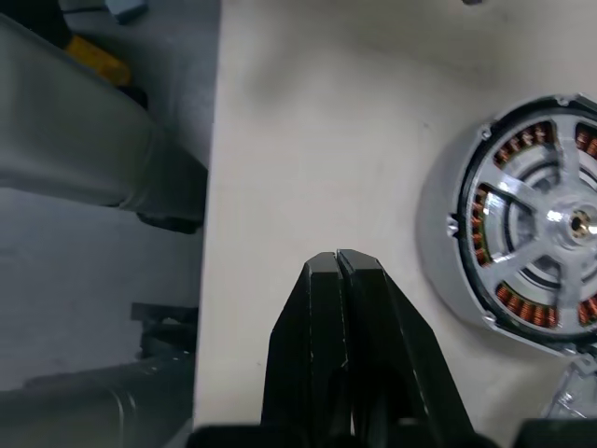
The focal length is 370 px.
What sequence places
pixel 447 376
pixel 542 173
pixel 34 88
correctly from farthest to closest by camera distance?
pixel 34 88
pixel 542 173
pixel 447 376

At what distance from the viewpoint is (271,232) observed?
5.71 inches

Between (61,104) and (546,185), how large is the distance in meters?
0.240

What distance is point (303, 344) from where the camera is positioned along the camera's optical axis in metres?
0.063

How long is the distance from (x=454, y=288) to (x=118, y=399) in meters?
0.277

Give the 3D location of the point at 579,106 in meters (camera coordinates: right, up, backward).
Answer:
(0.106, 0.045, -0.135)

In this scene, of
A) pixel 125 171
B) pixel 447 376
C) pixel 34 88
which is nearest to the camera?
pixel 447 376

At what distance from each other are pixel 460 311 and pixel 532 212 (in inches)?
1.76

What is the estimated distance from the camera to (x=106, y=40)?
785 millimetres

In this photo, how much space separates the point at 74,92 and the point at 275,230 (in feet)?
0.529

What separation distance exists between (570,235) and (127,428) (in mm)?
316

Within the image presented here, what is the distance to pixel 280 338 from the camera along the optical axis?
0.066 meters

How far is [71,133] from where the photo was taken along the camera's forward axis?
21.1 centimetres

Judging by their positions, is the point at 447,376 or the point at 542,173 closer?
the point at 447,376

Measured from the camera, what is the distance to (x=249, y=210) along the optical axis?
5.65 inches

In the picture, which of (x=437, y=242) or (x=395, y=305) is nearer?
(x=395, y=305)

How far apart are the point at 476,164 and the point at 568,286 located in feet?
0.182

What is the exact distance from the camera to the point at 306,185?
0.482ft

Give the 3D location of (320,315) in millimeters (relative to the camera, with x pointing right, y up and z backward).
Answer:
(5, -16, -67)

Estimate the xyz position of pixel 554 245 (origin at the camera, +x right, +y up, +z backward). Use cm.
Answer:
(9.2, -0.7, -12.9)

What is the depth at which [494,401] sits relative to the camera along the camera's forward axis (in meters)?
0.149

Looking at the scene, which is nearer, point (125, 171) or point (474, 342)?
point (474, 342)

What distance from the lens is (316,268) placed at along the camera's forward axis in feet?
0.270
